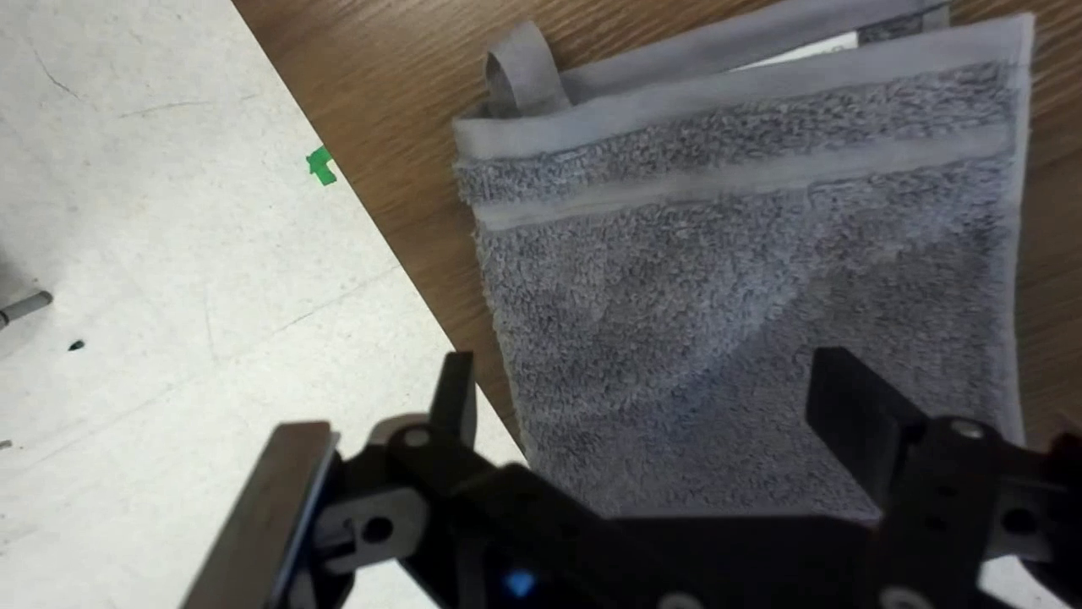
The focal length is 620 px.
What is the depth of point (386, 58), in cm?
22.3
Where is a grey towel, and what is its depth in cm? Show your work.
Location: (738, 218)
Endpoints: (479, 254), (1015, 259)
Span in pixels = √((1015 - 479)² + (259 - 254)²) = 536 px
True span ≈ 17.3 cm
Depth = focal length × true span / span in pixels = 620 × 17.3 / 536 = 20.0 cm
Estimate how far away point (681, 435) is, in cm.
23.5
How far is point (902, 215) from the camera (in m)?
0.193
